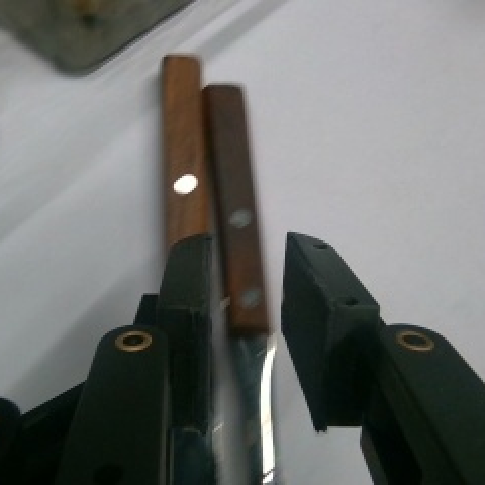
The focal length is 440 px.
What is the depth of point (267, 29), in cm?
20.2
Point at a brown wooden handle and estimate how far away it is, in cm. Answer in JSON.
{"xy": [225, 95], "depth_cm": 16.2}
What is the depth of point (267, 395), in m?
0.111
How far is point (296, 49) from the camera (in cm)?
19.7
